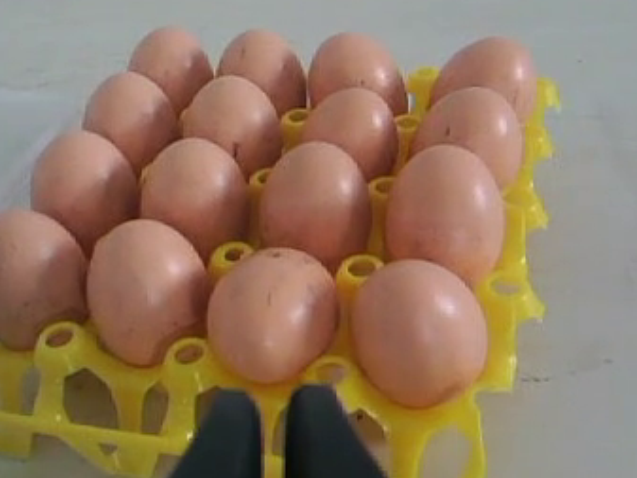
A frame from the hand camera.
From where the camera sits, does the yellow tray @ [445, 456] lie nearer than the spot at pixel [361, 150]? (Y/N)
Y
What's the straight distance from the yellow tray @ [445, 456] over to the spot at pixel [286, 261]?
~80 mm
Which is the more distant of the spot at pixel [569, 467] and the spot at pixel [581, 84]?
The spot at pixel [581, 84]
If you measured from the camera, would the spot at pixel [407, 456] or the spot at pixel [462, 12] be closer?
The spot at pixel [407, 456]
